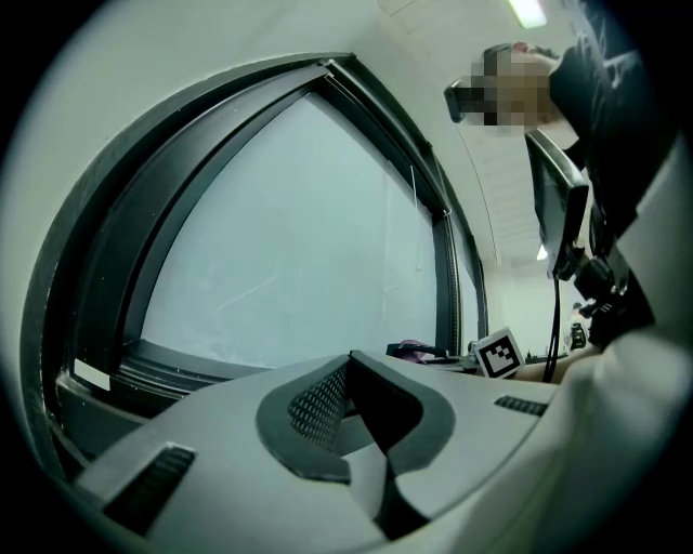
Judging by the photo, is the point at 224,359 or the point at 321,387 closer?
the point at 321,387

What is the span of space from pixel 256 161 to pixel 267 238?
14.1 centimetres

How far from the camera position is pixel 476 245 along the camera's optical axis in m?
2.560

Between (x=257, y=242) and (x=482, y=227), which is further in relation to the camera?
(x=482, y=227)

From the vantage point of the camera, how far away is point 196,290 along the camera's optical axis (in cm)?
15.1

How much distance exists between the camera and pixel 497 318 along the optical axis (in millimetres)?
2432

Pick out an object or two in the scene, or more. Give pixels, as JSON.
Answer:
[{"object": "rail", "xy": [162, 363]}]

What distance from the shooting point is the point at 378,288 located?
0.387 metres

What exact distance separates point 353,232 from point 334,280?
0.424 feet

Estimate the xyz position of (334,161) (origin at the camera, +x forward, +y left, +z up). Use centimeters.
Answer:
(35.5, 3.5, 28.5)

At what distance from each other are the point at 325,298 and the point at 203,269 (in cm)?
18.6

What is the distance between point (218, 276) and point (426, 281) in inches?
25.37

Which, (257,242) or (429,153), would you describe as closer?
(257,242)

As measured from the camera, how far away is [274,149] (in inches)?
9.69

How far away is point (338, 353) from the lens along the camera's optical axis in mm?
275

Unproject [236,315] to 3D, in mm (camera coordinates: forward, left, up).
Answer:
(179, 140, -49)

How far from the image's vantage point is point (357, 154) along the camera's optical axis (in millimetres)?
439

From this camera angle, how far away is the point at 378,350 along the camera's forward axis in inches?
13.64
